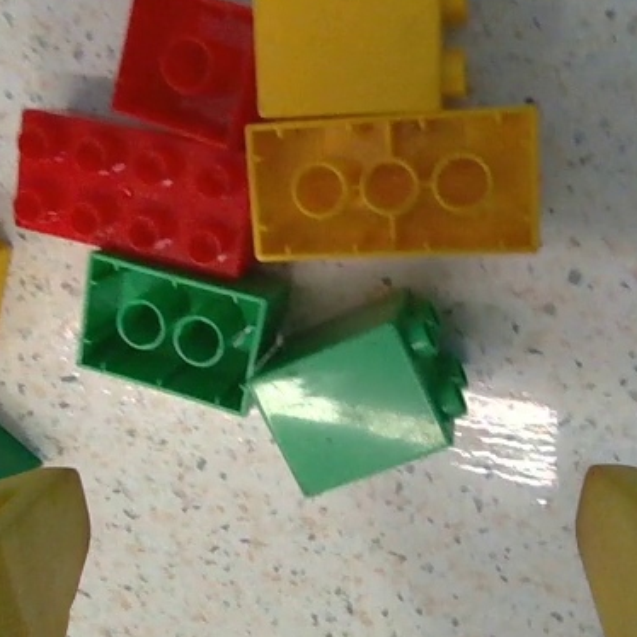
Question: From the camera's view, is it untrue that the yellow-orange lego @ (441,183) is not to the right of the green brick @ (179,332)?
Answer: Yes

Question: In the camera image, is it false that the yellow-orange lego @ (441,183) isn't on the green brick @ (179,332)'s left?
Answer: No

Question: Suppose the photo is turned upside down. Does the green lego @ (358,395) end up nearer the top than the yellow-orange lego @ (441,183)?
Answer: Yes

